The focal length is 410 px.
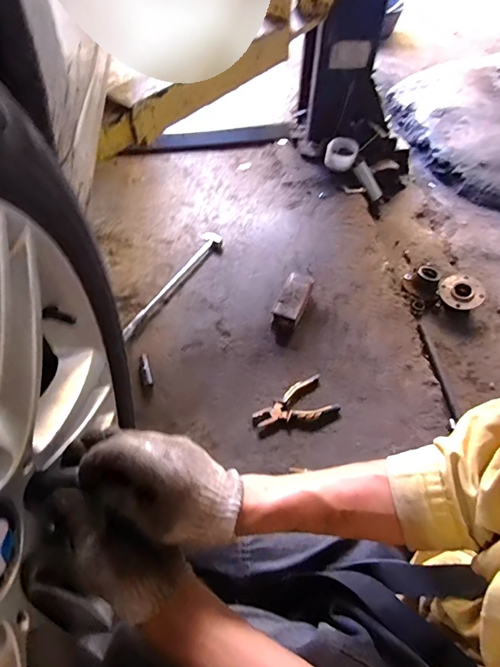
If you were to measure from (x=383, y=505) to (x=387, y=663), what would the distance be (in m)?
0.175

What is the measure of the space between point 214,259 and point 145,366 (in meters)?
0.434

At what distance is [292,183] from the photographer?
1.523 metres

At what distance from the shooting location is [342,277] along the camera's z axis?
4.161 feet

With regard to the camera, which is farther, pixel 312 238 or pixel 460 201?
pixel 460 201

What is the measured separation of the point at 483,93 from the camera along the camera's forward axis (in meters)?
1.808

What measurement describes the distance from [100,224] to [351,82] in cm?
97.8

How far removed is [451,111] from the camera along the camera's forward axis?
1772 mm

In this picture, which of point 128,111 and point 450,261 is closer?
point 128,111

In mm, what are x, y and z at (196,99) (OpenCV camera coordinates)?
(-132, -571, 1073)

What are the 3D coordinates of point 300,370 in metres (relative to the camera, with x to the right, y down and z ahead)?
(0.127, 0.097, 1.033)

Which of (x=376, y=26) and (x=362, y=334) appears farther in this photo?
(x=376, y=26)

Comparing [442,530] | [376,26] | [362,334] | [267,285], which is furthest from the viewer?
[376,26]

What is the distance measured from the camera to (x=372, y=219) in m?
1.413

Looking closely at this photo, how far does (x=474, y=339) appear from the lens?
1175 millimetres

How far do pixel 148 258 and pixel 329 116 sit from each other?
34.20 inches

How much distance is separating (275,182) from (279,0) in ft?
1.710

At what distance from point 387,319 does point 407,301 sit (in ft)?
0.448

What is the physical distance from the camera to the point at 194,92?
105.7 cm

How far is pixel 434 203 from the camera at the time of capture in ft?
5.298

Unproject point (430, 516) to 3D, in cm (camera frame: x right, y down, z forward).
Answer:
(15.3, 15.5, 33.8)

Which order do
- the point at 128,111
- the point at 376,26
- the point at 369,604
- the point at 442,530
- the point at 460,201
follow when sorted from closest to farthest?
the point at 442,530 → the point at 369,604 → the point at 128,111 → the point at 376,26 → the point at 460,201

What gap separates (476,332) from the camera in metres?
1.188
